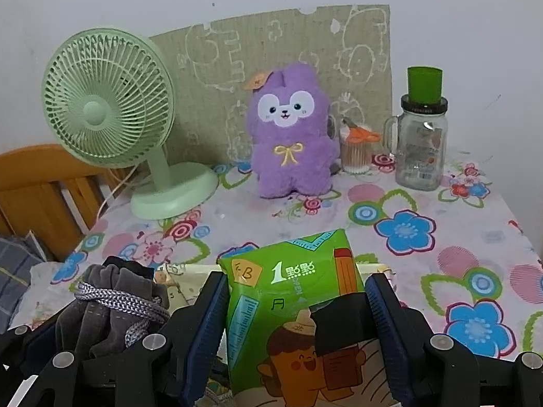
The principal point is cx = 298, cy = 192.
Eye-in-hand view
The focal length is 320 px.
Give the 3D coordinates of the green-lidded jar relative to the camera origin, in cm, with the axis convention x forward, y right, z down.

(43.4, 17.3, -9.3)

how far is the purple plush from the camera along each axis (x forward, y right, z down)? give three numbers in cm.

(47.6, -0.6, -6.5)

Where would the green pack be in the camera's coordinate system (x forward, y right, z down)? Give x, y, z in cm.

(8.3, -0.3, 5.6)

